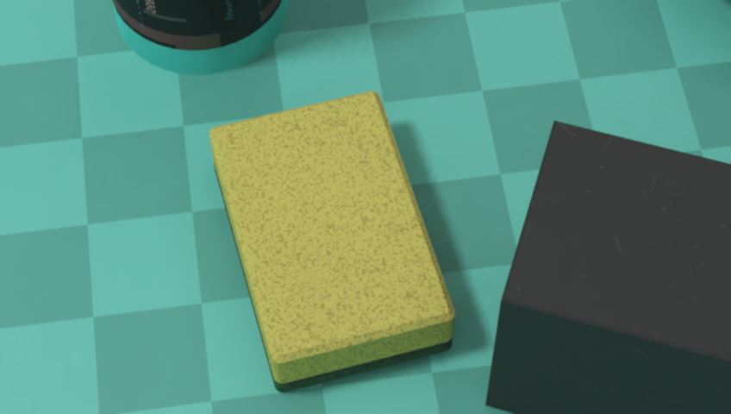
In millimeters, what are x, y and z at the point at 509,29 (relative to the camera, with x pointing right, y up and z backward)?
(54, 66, -604)

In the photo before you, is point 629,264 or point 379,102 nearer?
point 629,264

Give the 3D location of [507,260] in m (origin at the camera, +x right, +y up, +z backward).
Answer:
(0.048, -0.018, -0.553)

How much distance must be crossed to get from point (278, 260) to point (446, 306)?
0.056m

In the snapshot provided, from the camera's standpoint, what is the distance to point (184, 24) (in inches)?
22.35

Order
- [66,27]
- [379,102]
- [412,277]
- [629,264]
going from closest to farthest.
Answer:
[629,264] → [412,277] → [379,102] → [66,27]

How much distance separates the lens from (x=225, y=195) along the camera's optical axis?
0.545 metres

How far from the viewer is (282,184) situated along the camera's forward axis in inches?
21.25

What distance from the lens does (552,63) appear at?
59.6cm

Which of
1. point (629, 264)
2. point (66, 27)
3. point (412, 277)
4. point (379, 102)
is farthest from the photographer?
point (66, 27)

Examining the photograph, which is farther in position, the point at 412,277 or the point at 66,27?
the point at 66,27

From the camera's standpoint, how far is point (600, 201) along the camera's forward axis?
1.572 feet

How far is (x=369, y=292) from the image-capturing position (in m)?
0.519

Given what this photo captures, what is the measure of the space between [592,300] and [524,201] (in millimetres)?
108

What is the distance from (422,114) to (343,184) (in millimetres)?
59

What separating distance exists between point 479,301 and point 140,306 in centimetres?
11.4

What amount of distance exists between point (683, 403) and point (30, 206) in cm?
23.4

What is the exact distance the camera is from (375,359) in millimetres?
524

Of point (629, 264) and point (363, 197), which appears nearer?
point (629, 264)

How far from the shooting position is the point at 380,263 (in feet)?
1.720

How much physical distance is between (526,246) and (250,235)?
10.2 centimetres

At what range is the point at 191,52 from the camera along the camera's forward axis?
0.582 m

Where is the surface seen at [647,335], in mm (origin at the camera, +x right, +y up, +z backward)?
(79, -36, -456)
